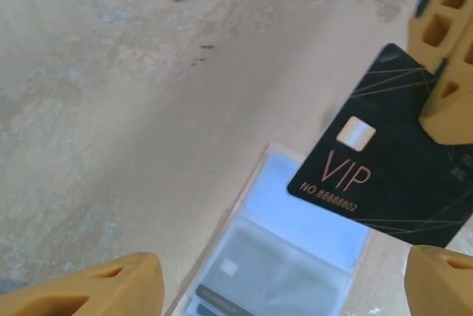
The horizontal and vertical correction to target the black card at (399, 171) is 4.0 cm right and 0.1 cm up.
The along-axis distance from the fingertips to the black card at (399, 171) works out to 4.0 cm.
